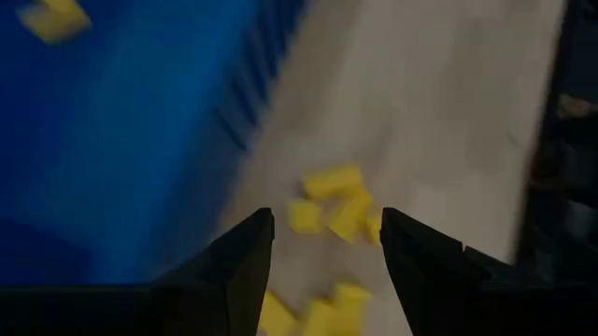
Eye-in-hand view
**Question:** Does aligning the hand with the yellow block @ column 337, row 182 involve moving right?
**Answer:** Yes

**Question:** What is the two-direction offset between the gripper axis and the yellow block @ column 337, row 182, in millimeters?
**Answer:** Go 28 millimeters right and 65 millimeters down.

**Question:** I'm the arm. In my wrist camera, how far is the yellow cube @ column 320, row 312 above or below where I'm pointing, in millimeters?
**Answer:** A correction of 177 millimeters down.

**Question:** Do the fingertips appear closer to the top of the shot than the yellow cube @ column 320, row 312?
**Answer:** Yes.

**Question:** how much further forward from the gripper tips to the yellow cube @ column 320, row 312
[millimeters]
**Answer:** Something like 134 millimeters.

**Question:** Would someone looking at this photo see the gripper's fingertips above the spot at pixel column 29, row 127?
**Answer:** No.

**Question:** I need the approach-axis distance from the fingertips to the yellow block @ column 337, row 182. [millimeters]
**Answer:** 198 millimeters or so.

